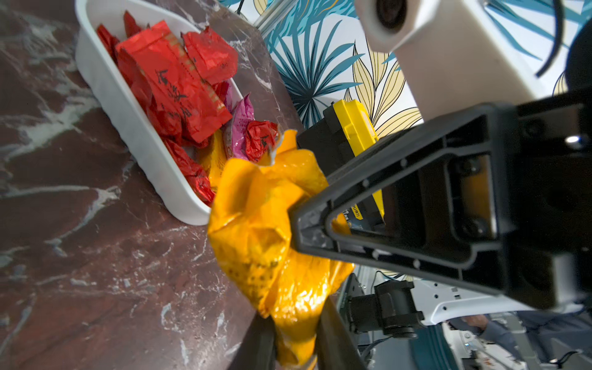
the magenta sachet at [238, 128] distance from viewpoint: 27.0 cm
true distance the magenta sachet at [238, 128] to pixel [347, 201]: 22.7 cm
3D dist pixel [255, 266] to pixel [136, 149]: 21.1 cm
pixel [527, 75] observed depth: 7.8 cm
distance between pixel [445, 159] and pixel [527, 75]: 4.2 cm
